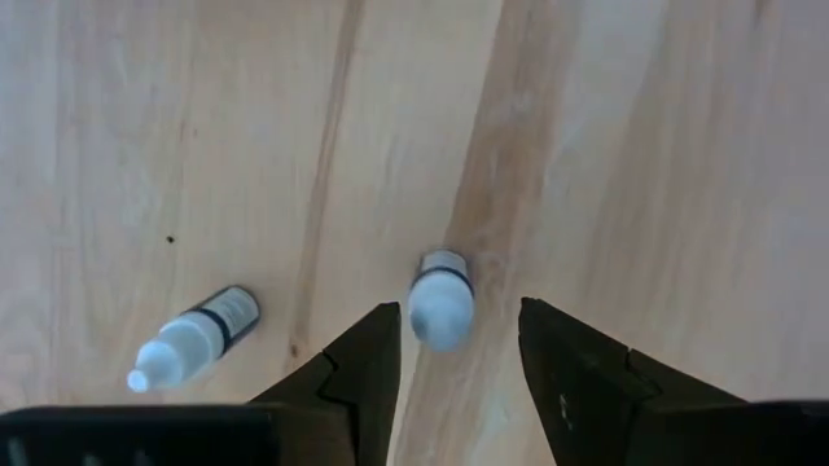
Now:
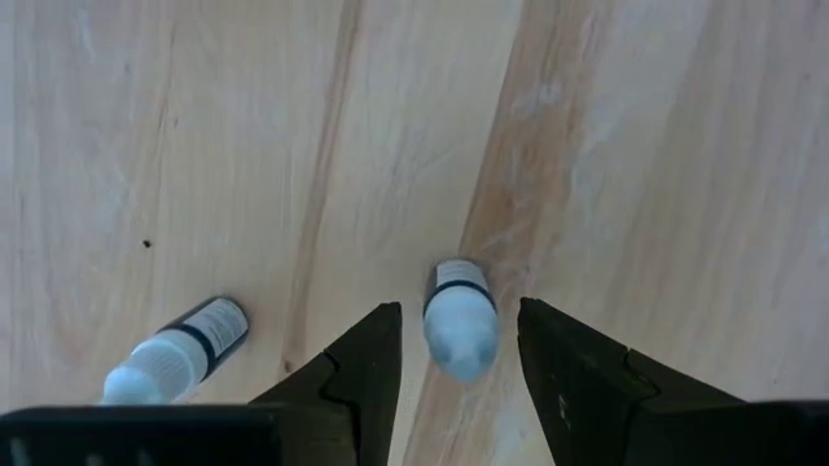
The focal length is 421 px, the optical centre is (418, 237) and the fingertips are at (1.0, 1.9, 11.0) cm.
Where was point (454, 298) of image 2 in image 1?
[435, 282]
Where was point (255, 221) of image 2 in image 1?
[265, 218]
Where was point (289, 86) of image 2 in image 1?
[293, 99]
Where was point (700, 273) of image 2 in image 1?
[663, 263]
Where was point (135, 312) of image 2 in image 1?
[159, 302]
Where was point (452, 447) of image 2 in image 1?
[443, 424]
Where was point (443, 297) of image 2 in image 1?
[427, 280]
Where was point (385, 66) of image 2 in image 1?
[377, 82]
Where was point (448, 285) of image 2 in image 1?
[432, 270]
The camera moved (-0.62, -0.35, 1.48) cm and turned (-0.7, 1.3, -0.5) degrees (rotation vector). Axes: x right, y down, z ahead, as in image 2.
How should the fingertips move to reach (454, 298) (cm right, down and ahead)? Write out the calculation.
Same point in image 1: (435, 282)
Lens distortion: small
Corrected for the turn = (435, 282) rotated by (0.7, -1.3, 0.5) degrees = (425, 277)
Disparity in x = 425 - 454 = -29 px
Pixels from centre = 425 - 418 = 7 px
Depth = (focal length * move right - pixels from centre * move ahead) / disparity = (421 * (-0.62) - 7 * 1.48) / (-29) = (-261.02 - 10.36) / (-29) = -271.38 / (-29) = 9.4 cm
Right of the camera = (x - centre x) * depth / focal length = (454 - 418) * 9.4 / 421 = 0.8 cm
Down from the camera = (y - centre y) * depth / focal length = (298 - 237) * 9.4 / 421 = 1.4 cm
Offset = (right, down, depth) - fingertips = (0.8, 1.4, 9.4) - (1.0, 1.9, 11.0) = (-0.2, -0.5, -1.6) cm
Is that point where the fingertips would close? maybe
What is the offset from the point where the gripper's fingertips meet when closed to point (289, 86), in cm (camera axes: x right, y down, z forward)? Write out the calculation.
Same point in image 1: (293, 99)
Lens distortion: small
Corrected for the turn = (293, 99) rotated by (0.7, -1.3, 0.5) degrees = (283, 91)
Disparity in x = 283 - 289 = -6 px, too small to triangulate
Estimated depth: about 11.5 cm
Right of the camera = (x - centre x) * depth / focal length = (289 - 418) * 11.5 / 421 = -3.5 cm
Down from the camera = (y - centre y) * depth / focal length = (86 - 237) * 11.5 / 421 = -4.1 cm
Offset = (right, down, depth) - fingertips = (-3.5, -4.1, 11.5) - (1.0, 1.9, 11.0) = (-4.5, -6.0, 0.5) cm
Is that point where the fingertips would close? no
